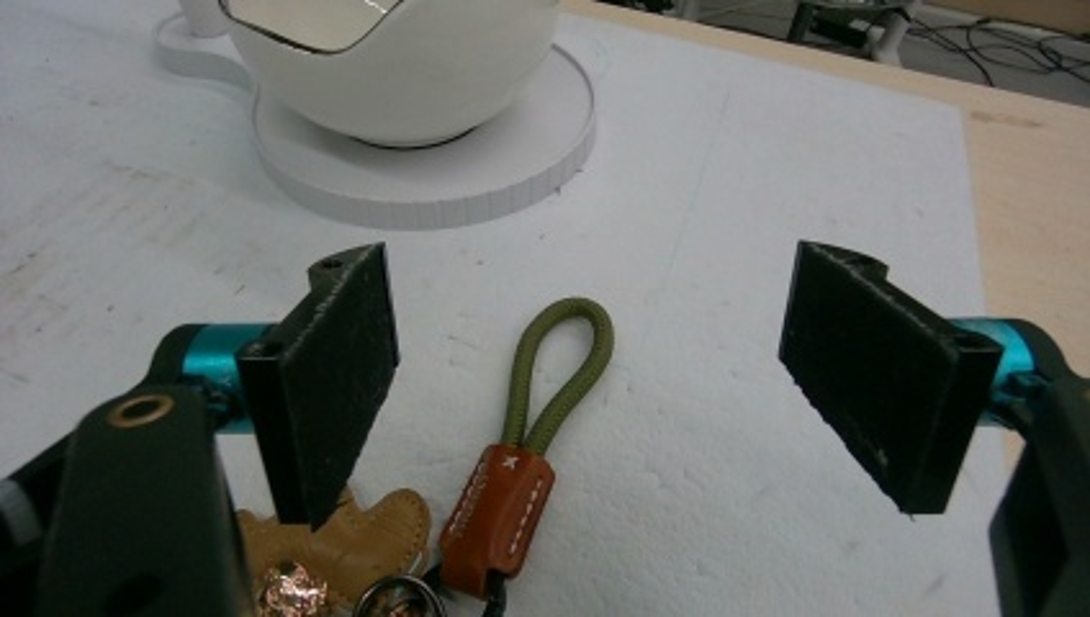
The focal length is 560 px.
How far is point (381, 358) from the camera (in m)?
0.101
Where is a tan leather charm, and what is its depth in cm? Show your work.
Location: (489, 528)
Edges: (457, 507), (531, 535)
Apparent size = sqrt((531 - 457)^2 + (535 - 507)^2) = 79 px
True size: about 2.1 cm
Distance from the camera = focal length * true size / apparent size = 560 * 2.1 / 79 = 14.9 cm
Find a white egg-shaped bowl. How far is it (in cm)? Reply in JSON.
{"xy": [399, 70], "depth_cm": 19.1}
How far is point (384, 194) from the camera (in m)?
0.228
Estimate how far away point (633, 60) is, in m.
0.332
